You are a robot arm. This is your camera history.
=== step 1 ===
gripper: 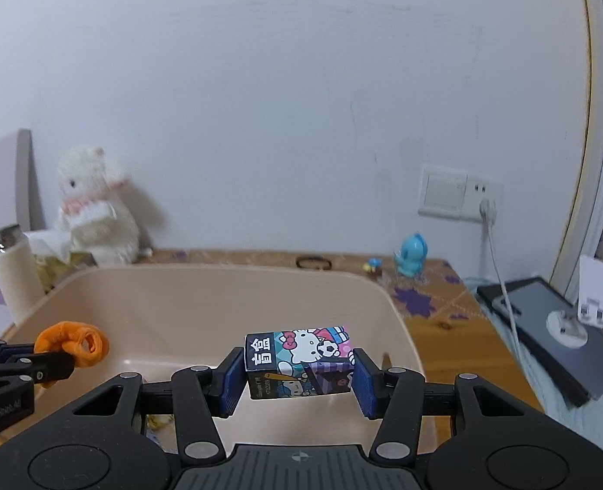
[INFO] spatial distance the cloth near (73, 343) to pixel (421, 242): 48.6 centimetres
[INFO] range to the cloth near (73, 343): 16.6 centimetres
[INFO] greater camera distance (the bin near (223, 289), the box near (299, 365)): the bin
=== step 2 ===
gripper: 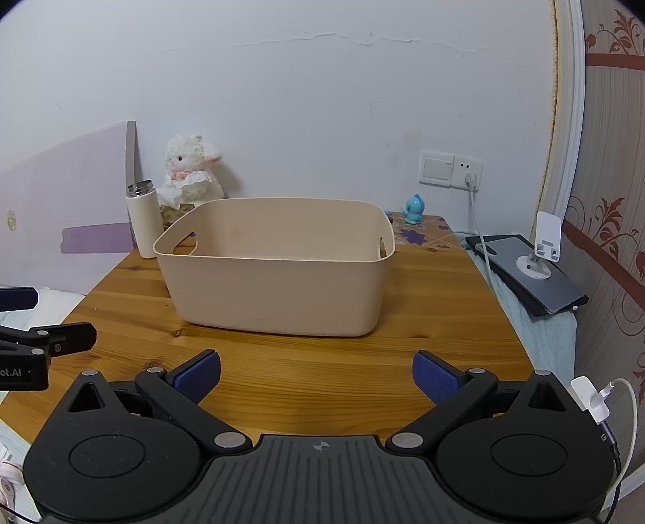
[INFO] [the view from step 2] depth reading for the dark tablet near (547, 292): 53.3 centimetres
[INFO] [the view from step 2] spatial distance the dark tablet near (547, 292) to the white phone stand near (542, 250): 9.6 centimetres
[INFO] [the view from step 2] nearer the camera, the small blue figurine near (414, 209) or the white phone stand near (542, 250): the white phone stand
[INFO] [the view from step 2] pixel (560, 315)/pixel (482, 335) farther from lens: pixel (560, 315)
